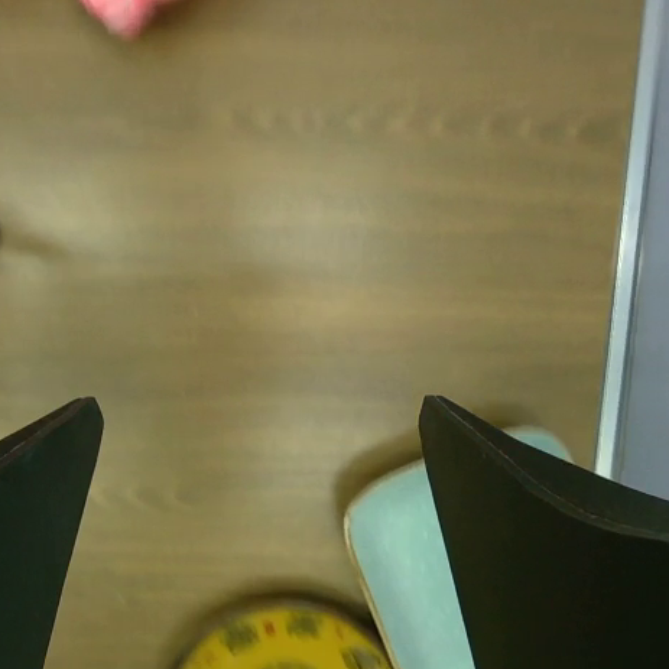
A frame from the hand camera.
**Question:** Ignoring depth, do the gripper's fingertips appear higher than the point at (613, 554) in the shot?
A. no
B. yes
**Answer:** B. yes

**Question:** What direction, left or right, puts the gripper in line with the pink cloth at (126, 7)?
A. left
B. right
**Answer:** A. left

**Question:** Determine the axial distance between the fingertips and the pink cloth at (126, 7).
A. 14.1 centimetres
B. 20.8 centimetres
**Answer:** B. 20.8 centimetres

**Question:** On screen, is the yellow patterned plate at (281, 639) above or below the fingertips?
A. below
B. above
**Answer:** A. below

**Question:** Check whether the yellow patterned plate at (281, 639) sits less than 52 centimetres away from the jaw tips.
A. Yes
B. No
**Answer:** A. Yes

